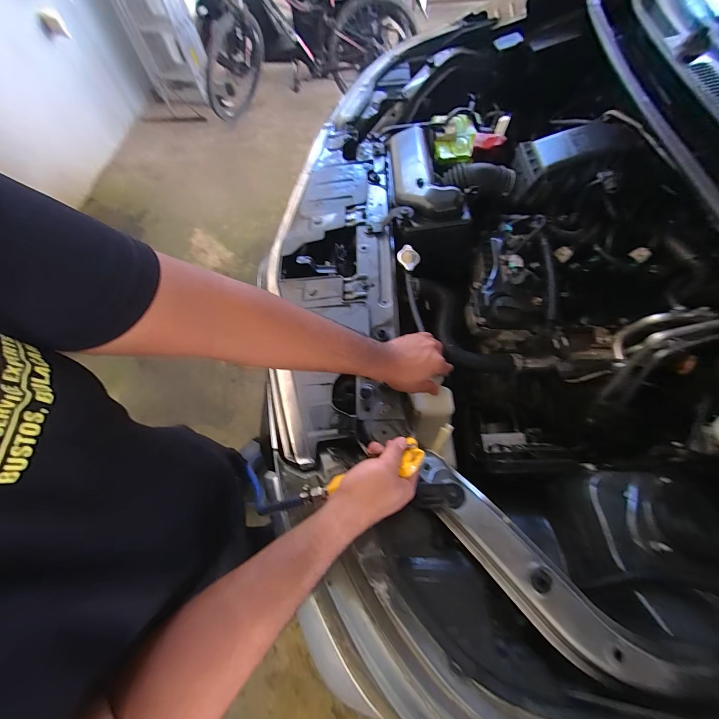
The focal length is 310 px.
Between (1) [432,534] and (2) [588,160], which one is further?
(2) [588,160]

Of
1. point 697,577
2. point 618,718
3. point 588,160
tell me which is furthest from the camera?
point 588,160

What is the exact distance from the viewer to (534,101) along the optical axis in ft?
3.36

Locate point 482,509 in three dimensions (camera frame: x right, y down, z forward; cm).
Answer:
(15.5, 19.0, 39.6)

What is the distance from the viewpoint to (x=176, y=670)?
0.25 meters

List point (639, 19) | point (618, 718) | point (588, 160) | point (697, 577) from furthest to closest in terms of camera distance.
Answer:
point (639, 19), point (588, 160), point (697, 577), point (618, 718)

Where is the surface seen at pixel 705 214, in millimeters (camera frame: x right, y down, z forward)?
(731, -306, 661)

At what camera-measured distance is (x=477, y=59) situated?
37.42 inches

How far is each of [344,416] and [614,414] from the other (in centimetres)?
82.1

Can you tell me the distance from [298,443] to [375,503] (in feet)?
0.64

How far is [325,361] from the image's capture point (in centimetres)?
39.6

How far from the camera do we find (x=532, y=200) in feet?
2.22

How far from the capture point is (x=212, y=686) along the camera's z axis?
258mm

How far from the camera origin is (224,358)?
0.34 metres

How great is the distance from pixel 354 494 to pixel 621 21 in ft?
5.00

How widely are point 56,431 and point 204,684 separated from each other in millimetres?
240

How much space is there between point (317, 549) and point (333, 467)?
0.15 m

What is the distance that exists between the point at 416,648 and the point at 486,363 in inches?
18.91

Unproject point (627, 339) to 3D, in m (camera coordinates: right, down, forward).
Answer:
(0.551, -0.041, 0.644)

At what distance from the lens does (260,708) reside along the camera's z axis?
1037 mm

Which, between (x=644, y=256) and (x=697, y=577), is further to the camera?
(x=644, y=256)

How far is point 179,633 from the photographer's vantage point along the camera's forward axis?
0.886 feet

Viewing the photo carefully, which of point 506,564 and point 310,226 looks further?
point 310,226
